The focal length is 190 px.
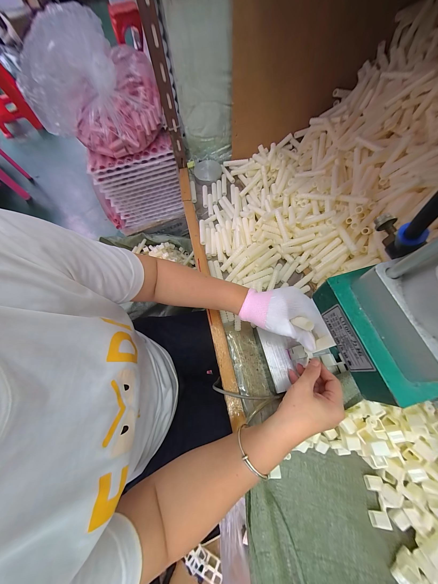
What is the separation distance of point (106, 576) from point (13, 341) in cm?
22.4

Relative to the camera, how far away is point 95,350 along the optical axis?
0.220m

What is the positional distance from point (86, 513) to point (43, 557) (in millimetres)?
32

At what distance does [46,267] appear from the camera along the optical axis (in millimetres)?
188

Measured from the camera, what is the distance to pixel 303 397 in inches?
10.14

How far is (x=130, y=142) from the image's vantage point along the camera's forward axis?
1.887ft

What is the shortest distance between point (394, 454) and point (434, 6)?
0.865 m

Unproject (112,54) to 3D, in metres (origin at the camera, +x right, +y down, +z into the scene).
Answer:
(-0.316, -0.704, 0.571)

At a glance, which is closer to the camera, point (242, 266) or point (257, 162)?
point (242, 266)

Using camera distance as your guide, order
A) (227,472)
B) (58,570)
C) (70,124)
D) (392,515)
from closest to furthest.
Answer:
(58,570)
(227,472)
(392,515)
(70,124)

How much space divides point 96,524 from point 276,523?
0.272 m

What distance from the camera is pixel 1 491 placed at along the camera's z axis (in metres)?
0.133

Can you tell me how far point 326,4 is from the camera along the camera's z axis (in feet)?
1.056

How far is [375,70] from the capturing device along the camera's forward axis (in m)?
0.464

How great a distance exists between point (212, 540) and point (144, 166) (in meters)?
1.161

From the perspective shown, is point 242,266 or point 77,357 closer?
point 77,357

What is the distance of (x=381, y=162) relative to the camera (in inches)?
17.53

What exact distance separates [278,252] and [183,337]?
327 mm

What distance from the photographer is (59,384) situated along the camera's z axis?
7.23 inches

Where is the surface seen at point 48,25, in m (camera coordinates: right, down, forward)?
(-0.427, -0.668, 0.482)

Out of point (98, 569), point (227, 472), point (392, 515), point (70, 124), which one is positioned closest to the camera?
point (98, 569)

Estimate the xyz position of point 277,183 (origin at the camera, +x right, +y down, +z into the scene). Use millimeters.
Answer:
(164, -306, 543)

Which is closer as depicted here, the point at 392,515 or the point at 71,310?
the point at 71,310
